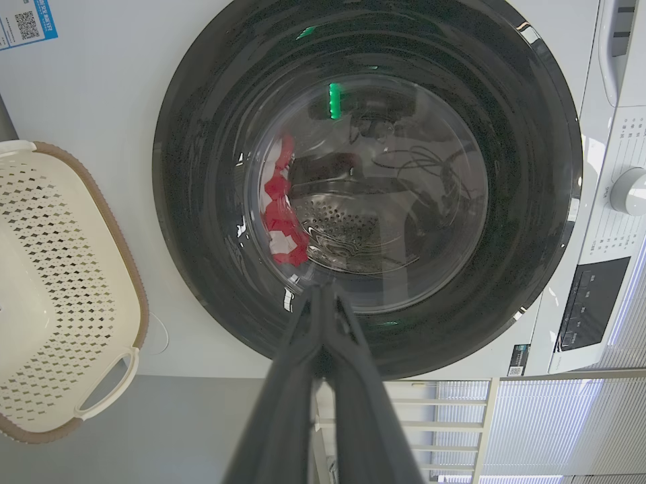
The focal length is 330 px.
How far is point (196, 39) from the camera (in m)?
0.296
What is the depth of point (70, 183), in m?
0.362
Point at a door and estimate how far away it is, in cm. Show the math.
Pixel: (204, 167)
Endpoints: (153, 189), (579, 189)
Span in the image = 579 - 153 = 426 px
Actual span ≈ 43.1 cm
Depth = focal length × actual span / span in the image = 330 × 43.1 / 426 = 33.4 cm
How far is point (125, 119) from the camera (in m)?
0.362
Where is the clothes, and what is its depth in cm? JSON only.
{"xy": [282, 214], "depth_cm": 44.3}
